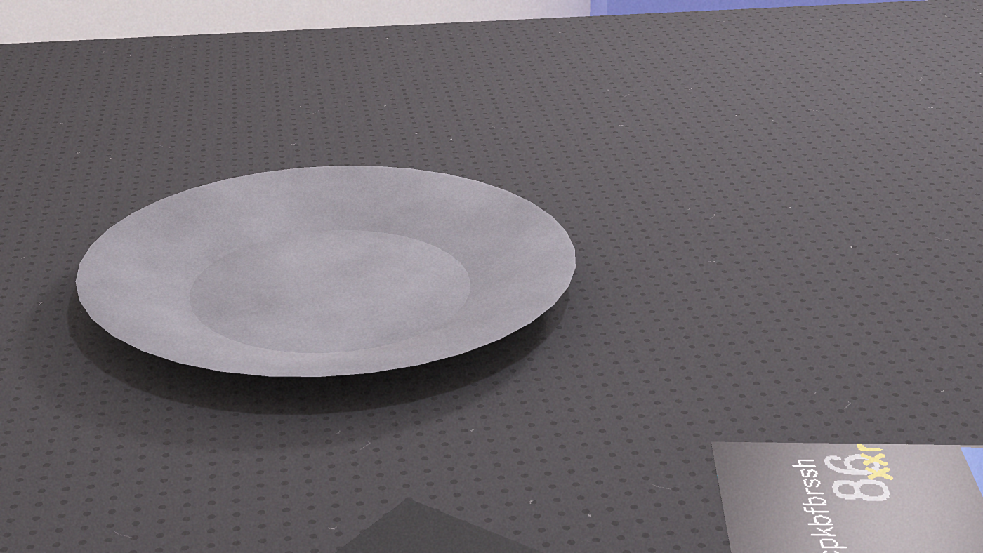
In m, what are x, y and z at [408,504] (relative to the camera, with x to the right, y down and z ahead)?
(-0.025, 0.070, 0.472)

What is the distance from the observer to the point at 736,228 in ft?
2.42

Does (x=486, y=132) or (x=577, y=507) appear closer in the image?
(x=577, y=507)

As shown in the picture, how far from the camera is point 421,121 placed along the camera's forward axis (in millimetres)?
877

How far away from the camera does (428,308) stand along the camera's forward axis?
2.147 feet

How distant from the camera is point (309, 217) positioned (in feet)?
2.41

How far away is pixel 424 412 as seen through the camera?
1.918ft

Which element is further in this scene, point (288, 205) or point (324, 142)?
point (324, 142)

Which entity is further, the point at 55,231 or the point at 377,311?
the point at 55,231

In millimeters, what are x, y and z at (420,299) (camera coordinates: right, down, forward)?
(-31, 10, 662)

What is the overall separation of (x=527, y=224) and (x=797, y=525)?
0.765 feet

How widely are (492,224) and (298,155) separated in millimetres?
161

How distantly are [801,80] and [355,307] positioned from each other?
0.40 metres

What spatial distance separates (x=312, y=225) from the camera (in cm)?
73.0

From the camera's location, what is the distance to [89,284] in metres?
0.65

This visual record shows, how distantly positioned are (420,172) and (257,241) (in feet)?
0.30

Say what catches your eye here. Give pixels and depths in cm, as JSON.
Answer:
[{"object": "plate", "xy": [326, 271], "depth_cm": 68.8}]

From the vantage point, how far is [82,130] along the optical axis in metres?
0.87
